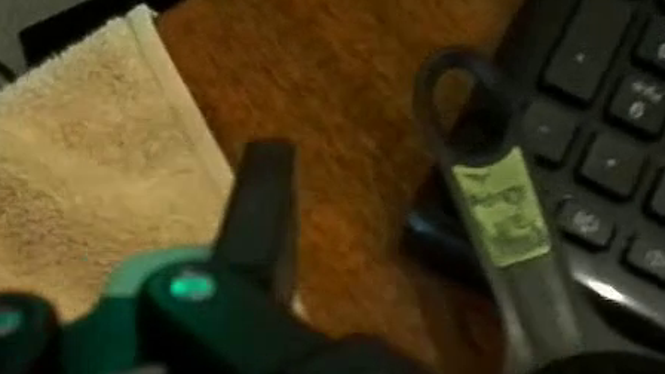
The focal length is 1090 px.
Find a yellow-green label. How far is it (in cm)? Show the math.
Pixel: (495, 187)
Edge pixels: (488, 165), (519, 261)
Size in the image = sqrt((519 - 488)**2 + (261 - 165)**2) = 101 px
Physical size ~ 2.4 cm
Distance = focal length * physical size / size in the image = 1090 * 2.4 / 101 = 25.9 cm
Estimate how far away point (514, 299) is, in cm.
24.3
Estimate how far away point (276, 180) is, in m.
0.141
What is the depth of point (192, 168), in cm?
29.2
